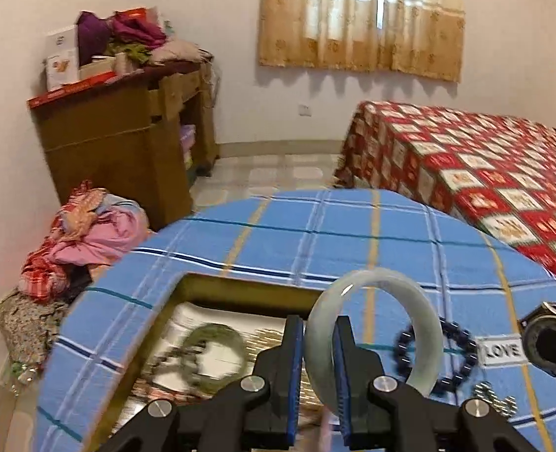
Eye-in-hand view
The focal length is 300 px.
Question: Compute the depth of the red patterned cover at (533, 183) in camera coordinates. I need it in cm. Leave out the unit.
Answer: 52

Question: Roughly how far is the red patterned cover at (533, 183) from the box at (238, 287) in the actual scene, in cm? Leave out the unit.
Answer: 70

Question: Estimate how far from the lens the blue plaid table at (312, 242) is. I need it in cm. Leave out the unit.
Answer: 36

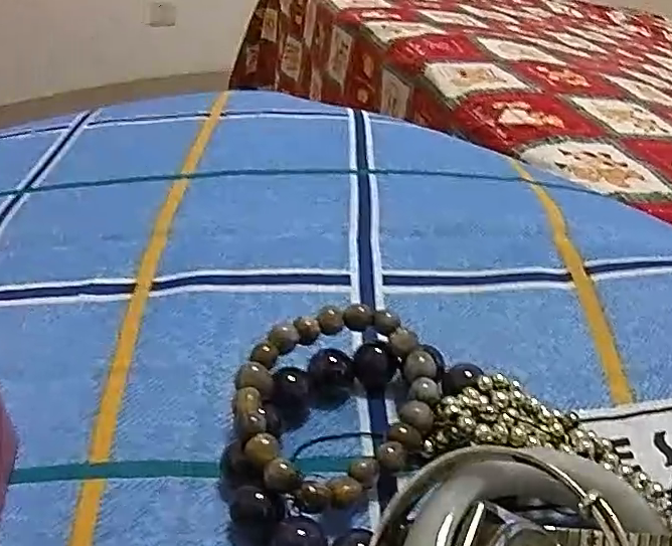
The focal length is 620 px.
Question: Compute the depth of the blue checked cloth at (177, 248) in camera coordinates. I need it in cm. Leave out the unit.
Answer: 23

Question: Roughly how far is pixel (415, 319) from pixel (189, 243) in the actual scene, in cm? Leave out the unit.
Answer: 9

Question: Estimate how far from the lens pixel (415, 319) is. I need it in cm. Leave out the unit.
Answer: 20

